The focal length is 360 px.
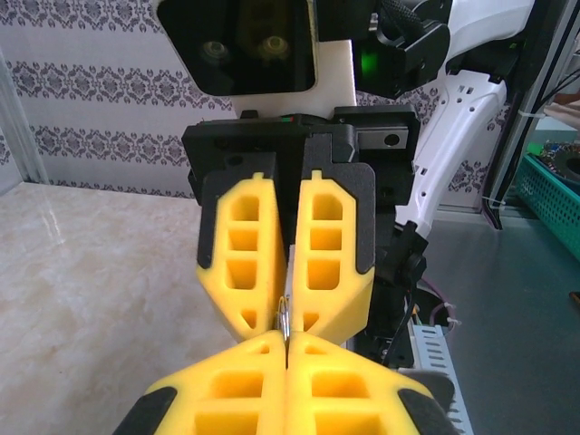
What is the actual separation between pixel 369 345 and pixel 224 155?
370mm

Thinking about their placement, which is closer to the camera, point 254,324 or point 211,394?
point 211,394

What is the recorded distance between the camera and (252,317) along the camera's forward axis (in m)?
0.11

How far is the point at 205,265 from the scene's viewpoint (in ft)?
0.39

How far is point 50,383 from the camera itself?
397mm

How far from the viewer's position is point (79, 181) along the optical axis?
84.8 centimetres

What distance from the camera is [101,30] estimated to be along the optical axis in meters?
0.66

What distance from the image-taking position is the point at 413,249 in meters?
0.41

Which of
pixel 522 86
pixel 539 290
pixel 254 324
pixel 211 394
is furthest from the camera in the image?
pixel 539 290

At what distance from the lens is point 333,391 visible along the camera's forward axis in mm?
74

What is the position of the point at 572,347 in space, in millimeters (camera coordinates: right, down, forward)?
(377, 166, 461)

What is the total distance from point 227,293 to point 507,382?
44.8cm

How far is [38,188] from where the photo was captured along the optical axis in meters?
0.76

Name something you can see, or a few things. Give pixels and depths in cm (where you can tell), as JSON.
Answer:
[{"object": "keyring", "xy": [285, 315]}, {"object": "teal basket", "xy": [553, 194], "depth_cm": 65.4}]

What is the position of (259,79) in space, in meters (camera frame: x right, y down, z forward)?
(-0.008, -0.048, 0.121)

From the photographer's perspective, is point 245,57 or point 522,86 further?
point 522,86

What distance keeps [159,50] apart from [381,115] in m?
0.65

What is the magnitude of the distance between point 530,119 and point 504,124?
4.0 centimetres
